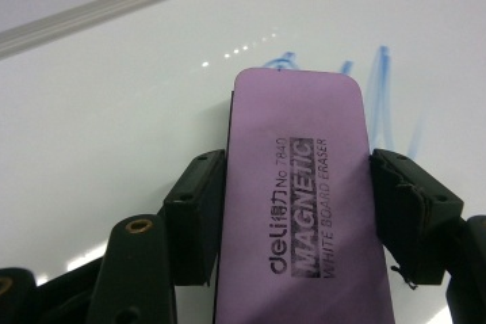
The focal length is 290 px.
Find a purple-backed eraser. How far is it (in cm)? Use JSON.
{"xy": [303, 275], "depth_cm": 7.6}
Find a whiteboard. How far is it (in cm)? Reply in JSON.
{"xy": [106, 103], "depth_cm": 13.8}
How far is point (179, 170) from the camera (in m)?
0.127
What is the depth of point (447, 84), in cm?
15.8
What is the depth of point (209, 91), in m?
0.145
